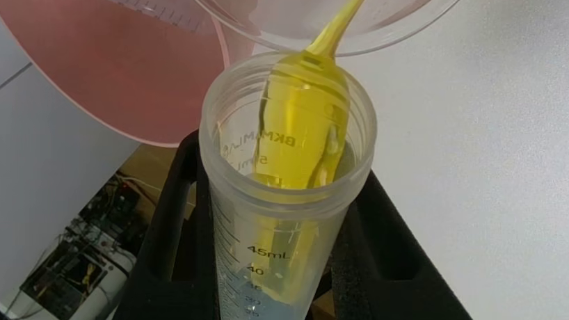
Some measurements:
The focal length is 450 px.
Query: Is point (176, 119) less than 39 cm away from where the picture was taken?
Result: Yes
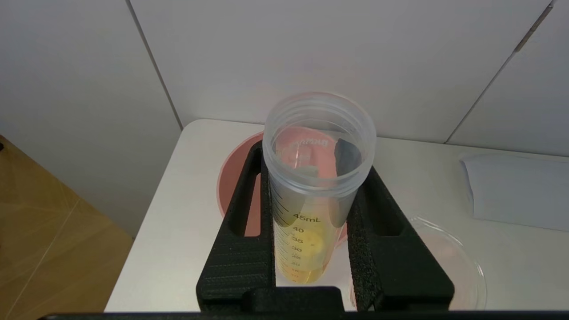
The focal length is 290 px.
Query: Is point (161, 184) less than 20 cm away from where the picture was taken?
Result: No
